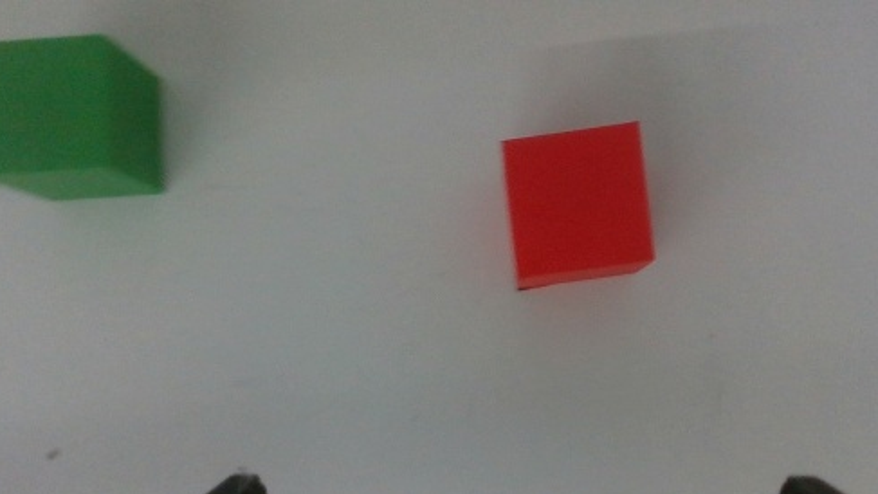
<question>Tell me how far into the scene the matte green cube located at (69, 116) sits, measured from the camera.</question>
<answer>11.6 inches</answer>
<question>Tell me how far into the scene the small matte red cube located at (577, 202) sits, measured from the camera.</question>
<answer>11.4 inches</answer>
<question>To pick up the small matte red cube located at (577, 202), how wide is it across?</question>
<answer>2.0 inches</answer>
